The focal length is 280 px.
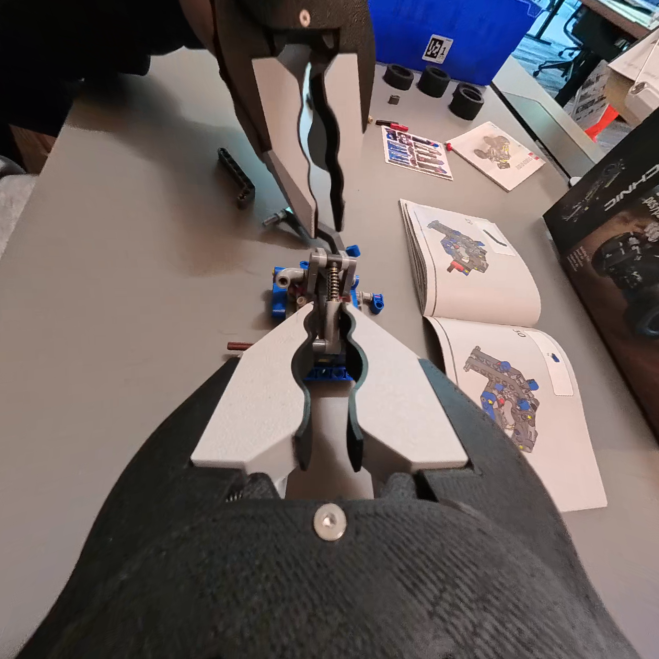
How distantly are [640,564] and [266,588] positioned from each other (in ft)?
0.824

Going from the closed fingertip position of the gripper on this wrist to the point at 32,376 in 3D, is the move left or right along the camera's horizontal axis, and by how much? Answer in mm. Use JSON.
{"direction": "left", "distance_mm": 145}

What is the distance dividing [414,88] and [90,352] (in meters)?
0.537

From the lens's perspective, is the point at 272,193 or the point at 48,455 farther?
the point at 272,193

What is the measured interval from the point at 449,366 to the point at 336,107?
0.181 meters

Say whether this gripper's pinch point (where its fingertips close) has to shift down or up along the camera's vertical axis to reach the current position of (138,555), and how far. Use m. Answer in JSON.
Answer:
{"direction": "down", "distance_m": 0.051}

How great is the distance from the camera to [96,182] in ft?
0.651

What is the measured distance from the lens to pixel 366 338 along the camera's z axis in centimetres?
10.4

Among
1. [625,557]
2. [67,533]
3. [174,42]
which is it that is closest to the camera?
[67,533]

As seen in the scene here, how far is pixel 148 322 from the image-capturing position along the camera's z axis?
0.162 m

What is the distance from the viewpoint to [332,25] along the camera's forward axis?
0.153m

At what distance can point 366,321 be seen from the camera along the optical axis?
0.379 feet

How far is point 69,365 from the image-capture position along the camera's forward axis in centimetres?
14.1

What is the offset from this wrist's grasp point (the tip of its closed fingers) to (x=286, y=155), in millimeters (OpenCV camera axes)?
(-27, -94, 19)

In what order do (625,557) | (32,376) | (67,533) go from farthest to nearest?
(625,557)
(32,376)
(67,533)

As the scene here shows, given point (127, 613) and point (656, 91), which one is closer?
point (127, 613)

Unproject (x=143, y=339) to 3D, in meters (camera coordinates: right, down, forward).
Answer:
(-0.105, 0.006, 0.156)

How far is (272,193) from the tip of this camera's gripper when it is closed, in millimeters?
142

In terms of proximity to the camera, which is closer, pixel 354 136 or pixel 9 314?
pixel 9 314

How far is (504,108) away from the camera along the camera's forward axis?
476mm

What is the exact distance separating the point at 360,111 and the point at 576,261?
0.849 ft

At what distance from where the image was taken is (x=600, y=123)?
7.577ft

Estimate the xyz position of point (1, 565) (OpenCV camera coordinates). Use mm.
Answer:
(-124, 89, 105)

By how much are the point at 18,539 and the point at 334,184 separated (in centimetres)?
24.4

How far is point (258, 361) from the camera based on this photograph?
0.093 m

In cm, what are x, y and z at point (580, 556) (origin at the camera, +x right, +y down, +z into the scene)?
(14.4, 13.0, 15.8)

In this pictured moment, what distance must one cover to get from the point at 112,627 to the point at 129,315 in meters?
0.157
